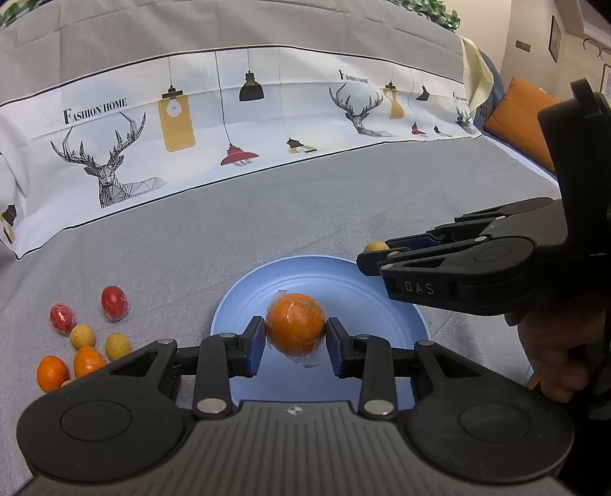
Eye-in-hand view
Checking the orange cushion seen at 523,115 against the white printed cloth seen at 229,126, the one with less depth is the white printed cloth.
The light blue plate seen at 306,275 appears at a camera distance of 31 centimetres.
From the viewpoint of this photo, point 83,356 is 18 centimetres away.
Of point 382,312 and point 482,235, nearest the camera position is point 482,235.
